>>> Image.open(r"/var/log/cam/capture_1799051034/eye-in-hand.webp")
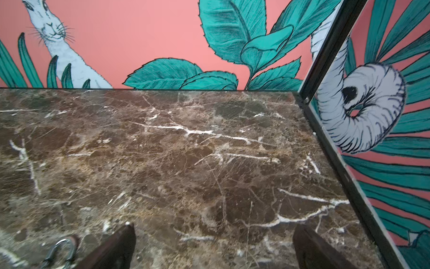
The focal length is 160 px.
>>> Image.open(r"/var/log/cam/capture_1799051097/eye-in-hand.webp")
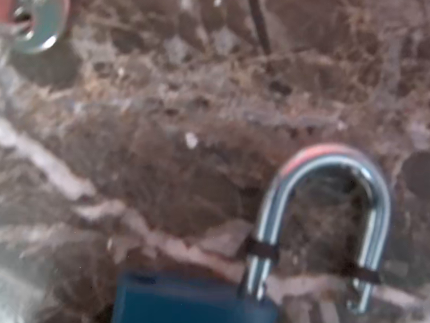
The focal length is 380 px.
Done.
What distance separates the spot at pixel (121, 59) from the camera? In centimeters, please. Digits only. 8.9
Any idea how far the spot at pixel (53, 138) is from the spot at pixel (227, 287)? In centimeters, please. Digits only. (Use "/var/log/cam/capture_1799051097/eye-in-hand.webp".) 5.4
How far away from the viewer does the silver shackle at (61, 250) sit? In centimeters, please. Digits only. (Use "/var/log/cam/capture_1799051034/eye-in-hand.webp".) 20.9
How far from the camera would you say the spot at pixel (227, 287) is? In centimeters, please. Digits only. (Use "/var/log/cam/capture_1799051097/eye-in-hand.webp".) 9.3
